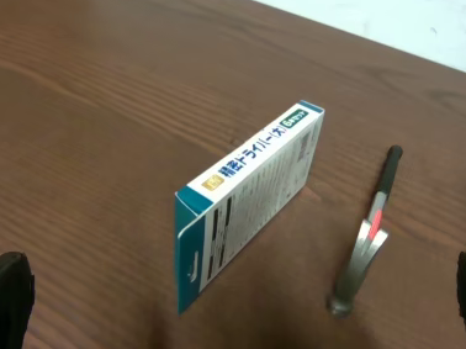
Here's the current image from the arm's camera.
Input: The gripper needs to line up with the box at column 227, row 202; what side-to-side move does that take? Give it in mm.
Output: 17 mm to the left
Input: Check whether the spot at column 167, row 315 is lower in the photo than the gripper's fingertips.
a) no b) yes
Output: b)
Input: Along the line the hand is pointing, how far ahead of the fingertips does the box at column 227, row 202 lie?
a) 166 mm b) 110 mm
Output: b)
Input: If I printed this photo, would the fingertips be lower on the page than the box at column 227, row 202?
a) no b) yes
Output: b)
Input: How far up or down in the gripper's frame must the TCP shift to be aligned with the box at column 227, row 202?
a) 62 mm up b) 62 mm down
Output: b)
